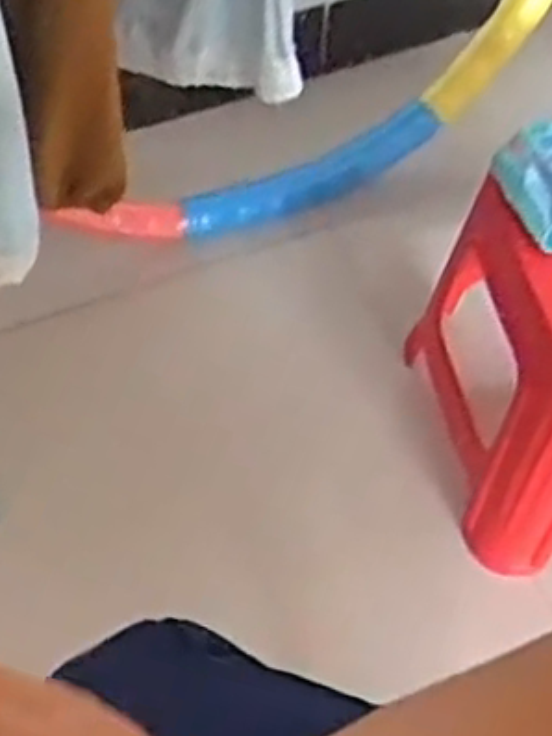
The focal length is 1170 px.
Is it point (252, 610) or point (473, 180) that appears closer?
point (252, 610)

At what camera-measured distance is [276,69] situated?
36.24 inches

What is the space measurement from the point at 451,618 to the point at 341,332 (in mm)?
344

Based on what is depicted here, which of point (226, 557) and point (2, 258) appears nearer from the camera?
point (2, 258)

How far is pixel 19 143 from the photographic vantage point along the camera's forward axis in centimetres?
83.3

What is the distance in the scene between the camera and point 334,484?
1327mm

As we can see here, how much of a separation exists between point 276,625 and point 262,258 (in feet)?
1.36

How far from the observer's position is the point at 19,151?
0.84 metres

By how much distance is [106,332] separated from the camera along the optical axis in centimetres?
131.2

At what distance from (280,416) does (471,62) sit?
0.44 m

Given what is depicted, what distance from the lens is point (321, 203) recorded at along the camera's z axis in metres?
1.40

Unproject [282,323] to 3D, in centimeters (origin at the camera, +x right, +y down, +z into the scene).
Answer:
(0.6, -4.8, 135.6)

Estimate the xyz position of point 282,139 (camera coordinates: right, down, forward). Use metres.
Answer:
(0.005, -0.290, 1.561)

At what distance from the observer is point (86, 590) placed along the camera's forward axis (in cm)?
126.1

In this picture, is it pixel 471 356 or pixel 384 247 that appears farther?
pixel 384 247

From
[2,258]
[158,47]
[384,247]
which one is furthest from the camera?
[384,247]

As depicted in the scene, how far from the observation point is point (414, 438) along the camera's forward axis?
1.34 meters

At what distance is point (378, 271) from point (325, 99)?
297mm

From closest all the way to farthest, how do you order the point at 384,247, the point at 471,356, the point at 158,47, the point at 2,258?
the point at 2,258, the point at 158,47, the point at 471,356, the point at 384,247

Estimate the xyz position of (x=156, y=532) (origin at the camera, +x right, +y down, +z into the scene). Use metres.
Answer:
(-0.135, 0.187, 1.307)

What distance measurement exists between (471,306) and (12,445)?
0.51 meters

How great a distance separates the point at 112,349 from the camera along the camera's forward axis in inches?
51.81

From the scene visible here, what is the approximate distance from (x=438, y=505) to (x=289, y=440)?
180 mm
